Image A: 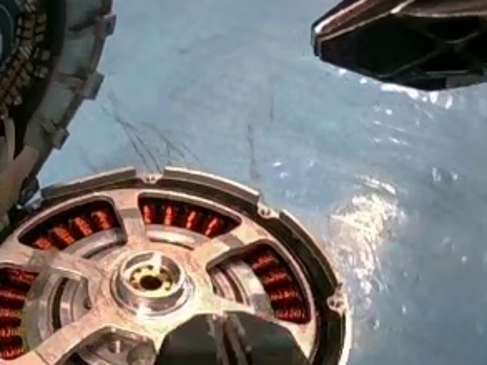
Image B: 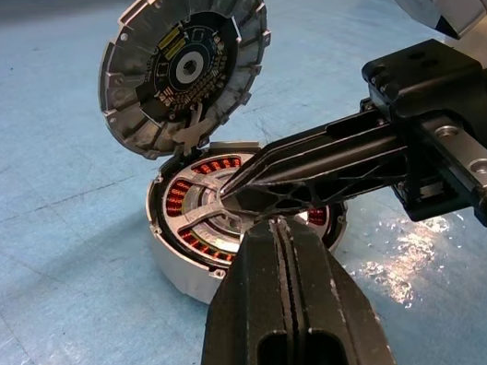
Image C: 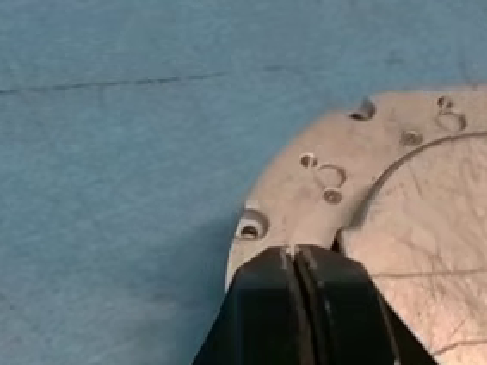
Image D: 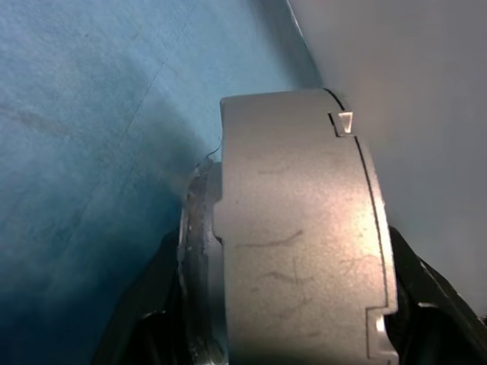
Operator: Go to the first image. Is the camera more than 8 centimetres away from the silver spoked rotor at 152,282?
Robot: Yes.
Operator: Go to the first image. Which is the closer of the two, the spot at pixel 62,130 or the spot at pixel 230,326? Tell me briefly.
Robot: The spot at pixel 230,326.
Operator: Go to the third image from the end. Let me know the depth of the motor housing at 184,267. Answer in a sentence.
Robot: It's roughly 14.1 centimetres from the lens.
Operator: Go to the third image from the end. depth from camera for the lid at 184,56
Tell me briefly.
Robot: Looks like 15.4 centimetres.
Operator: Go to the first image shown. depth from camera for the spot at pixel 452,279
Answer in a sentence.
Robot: Its depth is about 20.6 centimetres.
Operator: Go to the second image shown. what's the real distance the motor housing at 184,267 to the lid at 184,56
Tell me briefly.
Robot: Just about 8.7 centimetres.
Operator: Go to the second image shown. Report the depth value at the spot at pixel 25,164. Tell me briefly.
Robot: Close to 21.2 centimetres.
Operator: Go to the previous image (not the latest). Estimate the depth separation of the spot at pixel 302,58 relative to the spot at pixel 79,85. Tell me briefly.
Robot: Estimated 2.8 centimetres.
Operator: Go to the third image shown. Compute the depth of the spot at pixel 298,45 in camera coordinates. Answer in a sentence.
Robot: The camera is 18.2 centimetres from the spot at pixel 298,45.
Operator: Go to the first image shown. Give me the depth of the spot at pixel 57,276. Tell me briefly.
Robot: About 14.7 centimetres from the camera.
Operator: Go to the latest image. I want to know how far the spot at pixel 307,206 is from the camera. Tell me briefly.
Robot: Somewhere near 6.2 centimetres.
